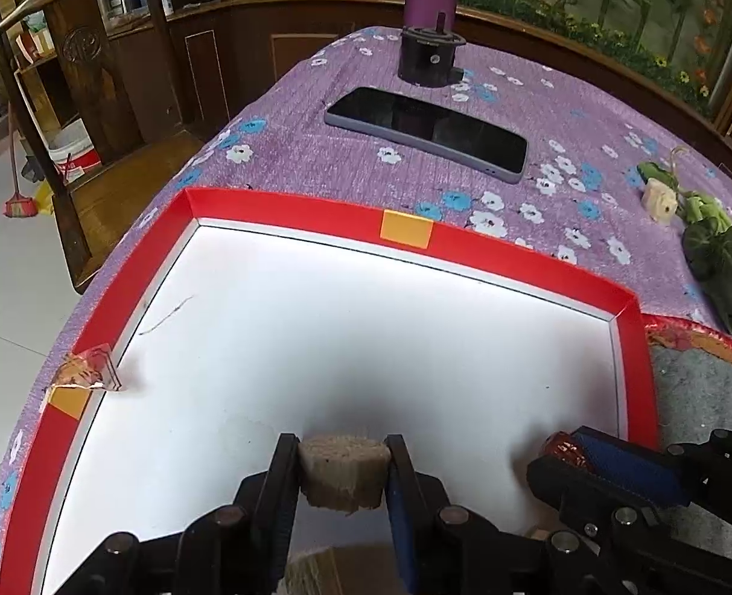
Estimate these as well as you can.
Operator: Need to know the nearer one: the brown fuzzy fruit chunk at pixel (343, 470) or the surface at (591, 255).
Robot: The brown fuzzy fruit chunk at pixel (343, 470) is closer to the camera.
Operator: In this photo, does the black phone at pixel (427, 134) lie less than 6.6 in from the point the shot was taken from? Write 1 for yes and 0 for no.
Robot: 0
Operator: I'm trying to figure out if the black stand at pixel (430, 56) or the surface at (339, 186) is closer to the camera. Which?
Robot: The surface at (339, 186) is in front.
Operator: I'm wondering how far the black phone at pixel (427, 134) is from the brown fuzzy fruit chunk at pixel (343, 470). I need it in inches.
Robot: It's about 9.9 in.
